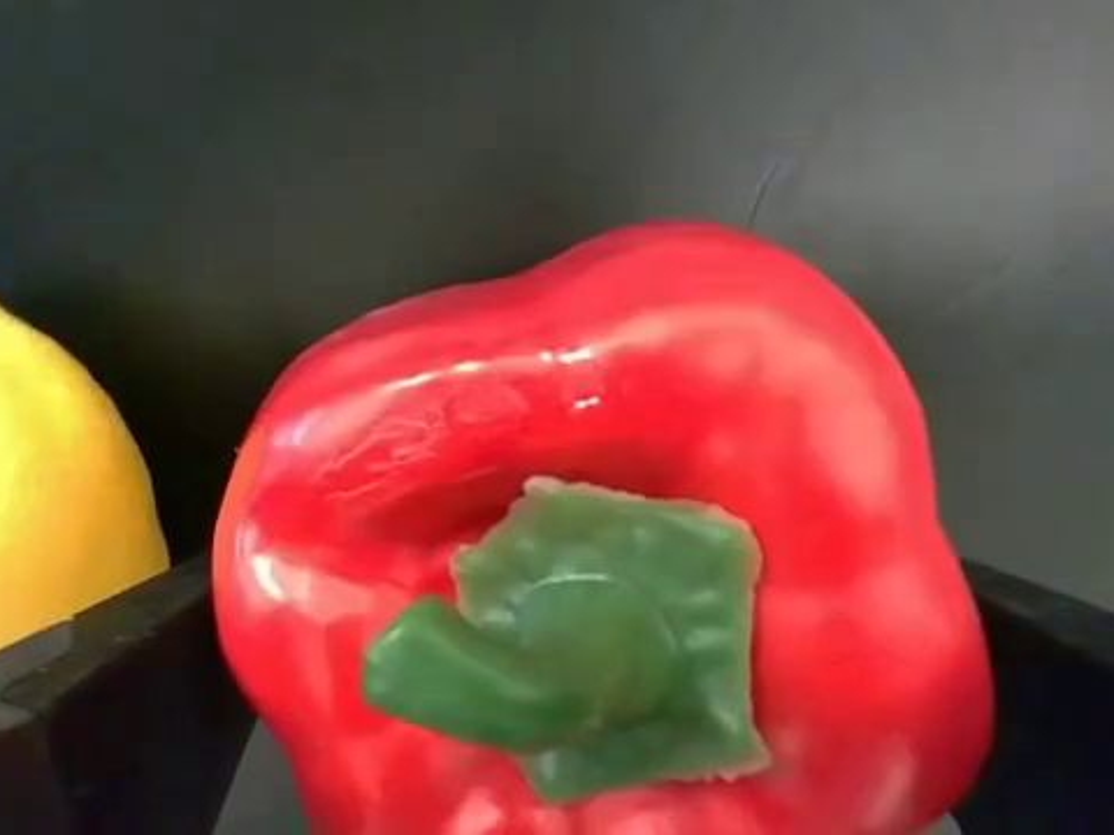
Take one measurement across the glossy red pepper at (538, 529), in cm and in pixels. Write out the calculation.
Physical span ≈ 6.9 cm
Opposite edges: (216, 529), (941, 529)
Span in the image = 941 - 216 = 725 px
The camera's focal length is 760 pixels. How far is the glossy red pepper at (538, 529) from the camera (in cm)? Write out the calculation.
Depth = focal length · physical span / span in the image = 760 · 6.9 / 725 = 7.2 cm
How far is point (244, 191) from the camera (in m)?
0.12
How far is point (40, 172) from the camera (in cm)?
12.5
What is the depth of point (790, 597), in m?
0.07
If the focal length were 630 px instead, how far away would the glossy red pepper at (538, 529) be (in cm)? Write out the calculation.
Depth = focal length · physical span / span in the image = 630 · 6.9 / 725 = 6.0 cm
